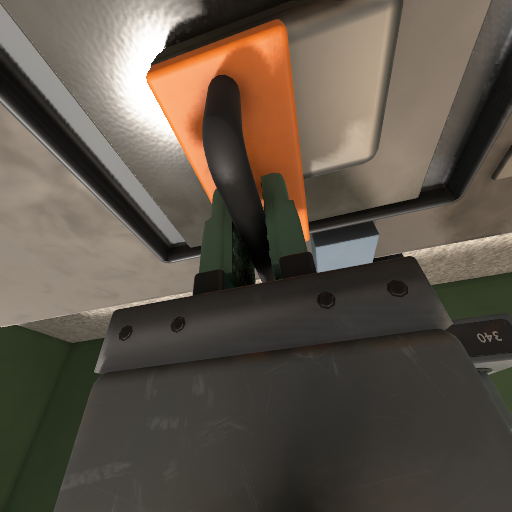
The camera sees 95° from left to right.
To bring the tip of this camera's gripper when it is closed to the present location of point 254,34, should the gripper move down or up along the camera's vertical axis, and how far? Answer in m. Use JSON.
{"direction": "up", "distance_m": 0.057}

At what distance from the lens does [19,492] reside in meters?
1.935

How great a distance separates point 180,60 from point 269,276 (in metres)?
0.102

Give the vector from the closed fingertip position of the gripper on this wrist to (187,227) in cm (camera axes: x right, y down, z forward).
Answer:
(-8.1, -0.7, 14.9)

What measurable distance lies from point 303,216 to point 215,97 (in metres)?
0.098

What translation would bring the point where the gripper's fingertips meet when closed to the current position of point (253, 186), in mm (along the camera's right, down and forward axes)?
(-1, 2, -45)

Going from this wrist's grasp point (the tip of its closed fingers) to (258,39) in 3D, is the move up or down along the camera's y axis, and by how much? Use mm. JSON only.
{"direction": "up", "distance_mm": 55}

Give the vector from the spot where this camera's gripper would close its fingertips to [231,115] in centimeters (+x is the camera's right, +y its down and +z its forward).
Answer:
(-0.8, -1.9, -5.3)

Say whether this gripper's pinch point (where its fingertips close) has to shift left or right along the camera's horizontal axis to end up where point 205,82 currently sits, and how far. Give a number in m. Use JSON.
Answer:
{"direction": "left", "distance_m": 0.021}

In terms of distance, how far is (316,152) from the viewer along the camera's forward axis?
6.55 inches

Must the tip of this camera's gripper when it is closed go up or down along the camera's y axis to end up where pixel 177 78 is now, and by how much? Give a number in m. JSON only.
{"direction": "up", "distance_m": 0.046}

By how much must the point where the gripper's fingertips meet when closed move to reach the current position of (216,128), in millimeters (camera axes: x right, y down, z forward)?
(-12, -13, -56)

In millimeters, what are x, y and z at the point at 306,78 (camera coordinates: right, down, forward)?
(28, -100, 131)

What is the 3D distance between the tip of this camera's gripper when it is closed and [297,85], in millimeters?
75

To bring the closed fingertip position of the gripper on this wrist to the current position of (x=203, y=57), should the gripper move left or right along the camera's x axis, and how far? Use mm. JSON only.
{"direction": "left", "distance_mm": 20}

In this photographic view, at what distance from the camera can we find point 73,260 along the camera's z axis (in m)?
0.365

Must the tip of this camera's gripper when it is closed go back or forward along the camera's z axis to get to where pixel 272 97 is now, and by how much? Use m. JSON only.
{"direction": "back", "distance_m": 0.025}

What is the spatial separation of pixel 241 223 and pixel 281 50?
69mm

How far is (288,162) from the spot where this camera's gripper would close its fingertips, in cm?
3.1

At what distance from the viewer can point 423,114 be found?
19.1cm
